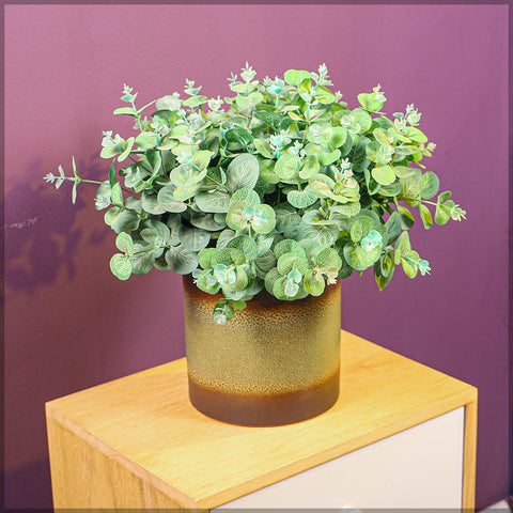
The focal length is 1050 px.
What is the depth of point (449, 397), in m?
1.031
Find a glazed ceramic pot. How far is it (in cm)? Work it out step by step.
Position in the image: (263, 357)
Edge pixels: (187, 358), (339, 356)
Span in pixels = √((339 − 187)² + (358 − 356)²) = 152 px
Real span ≈ 13.9 cm
Depth = focal length × real span ÷ span in pixels = 1050 × 13.9 ÷ 152 = 96.0 cm
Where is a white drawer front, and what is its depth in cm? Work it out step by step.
Position in the image: (379, 473)
Edge pixels: (213, 510), (461, 454)
Span in pixels = √((461 − 213)² + (510 − 454)²) = 254 px
Real span ≈ 24.4 cm
Depth = focal length × real span ÷ span in pixels = 1050 × 24.4 ÷ 254 = 100.9 cm
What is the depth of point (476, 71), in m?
1.491
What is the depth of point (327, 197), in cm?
88.5
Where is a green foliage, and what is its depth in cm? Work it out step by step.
Position in the image: (266, 189)
Edge pixels: (48, 180), (449, 192)
Span in pixels = √((449 − 48)² + (192 − 180)²) = 401 px
Real span ≈ 35.3 cm
Depth = focal length × real span ÷ span in pixels = 1050 × 35.3 ÷ 401 = 92.4 cm
